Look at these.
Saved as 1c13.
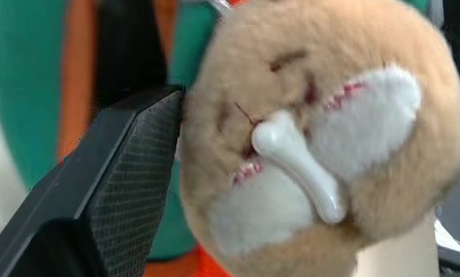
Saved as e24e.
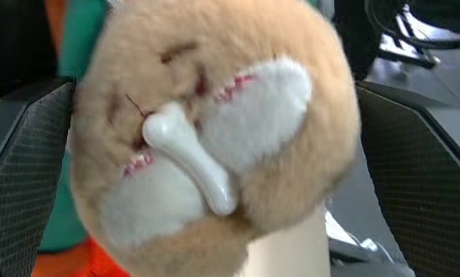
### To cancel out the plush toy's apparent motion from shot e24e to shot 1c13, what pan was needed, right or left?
Right

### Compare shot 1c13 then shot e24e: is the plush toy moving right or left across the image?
Left

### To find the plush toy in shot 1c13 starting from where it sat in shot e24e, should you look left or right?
Right

